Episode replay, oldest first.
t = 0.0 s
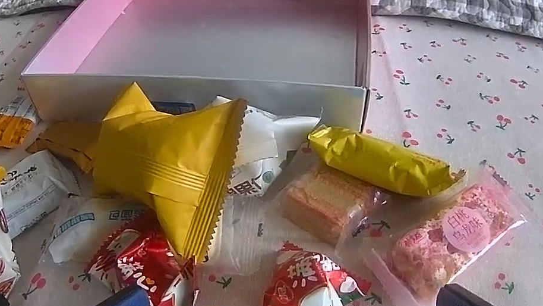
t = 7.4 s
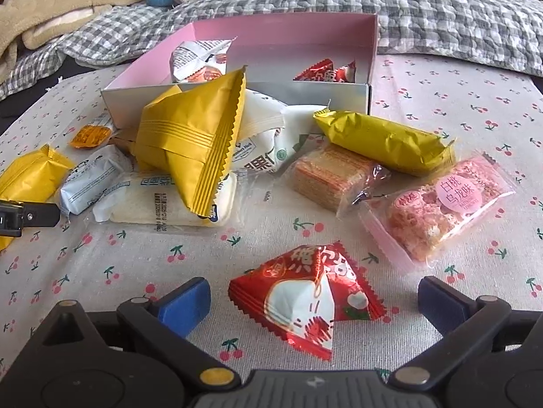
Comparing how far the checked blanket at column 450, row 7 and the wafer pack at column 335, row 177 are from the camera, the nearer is the wafer pack.
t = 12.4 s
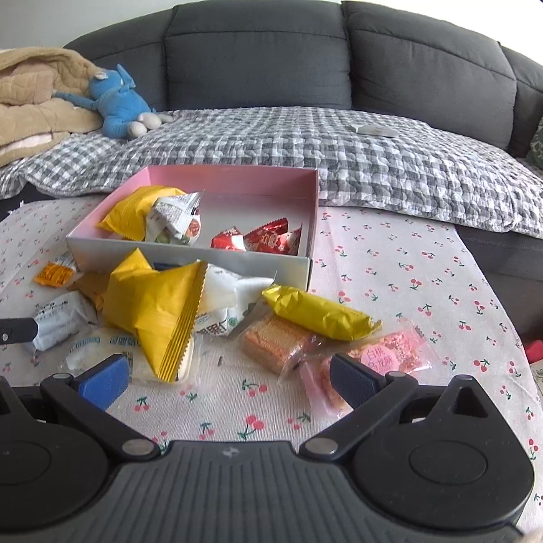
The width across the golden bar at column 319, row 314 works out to 2.4 centimetres.
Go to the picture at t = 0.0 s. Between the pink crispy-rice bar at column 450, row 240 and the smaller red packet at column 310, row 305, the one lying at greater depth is the pink crispy-rice bar.
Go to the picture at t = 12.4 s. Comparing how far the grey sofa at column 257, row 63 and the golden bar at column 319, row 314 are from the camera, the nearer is the golden bar.
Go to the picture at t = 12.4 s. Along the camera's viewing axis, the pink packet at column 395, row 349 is 18.6 centimetres out.
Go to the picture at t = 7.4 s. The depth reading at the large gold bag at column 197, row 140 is 15.2 centimetres.
